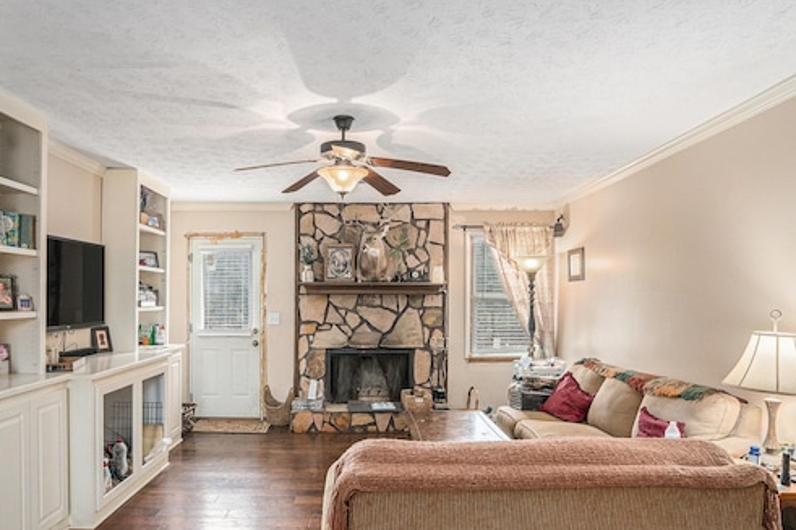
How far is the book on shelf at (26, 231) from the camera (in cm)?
302.0
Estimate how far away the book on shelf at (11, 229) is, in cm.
293.6
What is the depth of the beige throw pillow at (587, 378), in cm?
445.7
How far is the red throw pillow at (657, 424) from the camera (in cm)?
328.9
